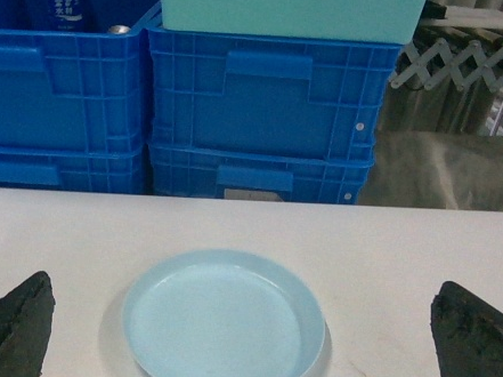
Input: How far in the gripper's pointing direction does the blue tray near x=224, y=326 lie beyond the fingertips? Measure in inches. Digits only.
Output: 9.0
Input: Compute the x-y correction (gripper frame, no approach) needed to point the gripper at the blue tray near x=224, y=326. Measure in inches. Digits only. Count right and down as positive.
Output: 0.4, 10.1
